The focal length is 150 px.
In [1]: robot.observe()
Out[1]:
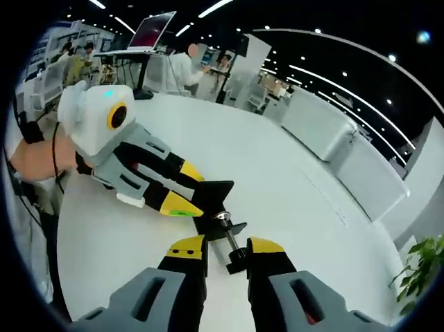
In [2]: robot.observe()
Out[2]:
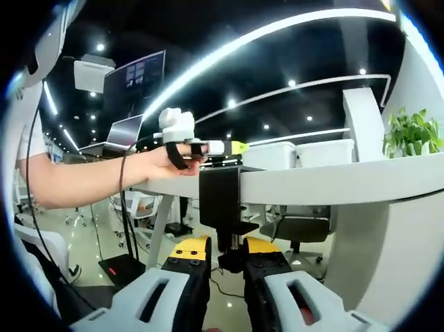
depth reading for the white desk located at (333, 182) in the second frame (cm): 7
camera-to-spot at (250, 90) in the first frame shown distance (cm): 319
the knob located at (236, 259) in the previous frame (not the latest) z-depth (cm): 11
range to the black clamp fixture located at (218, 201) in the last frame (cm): 12
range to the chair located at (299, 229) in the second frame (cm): 84
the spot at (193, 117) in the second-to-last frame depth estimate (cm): 43
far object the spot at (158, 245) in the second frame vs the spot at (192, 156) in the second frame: spot at (158, 245) in the second frame
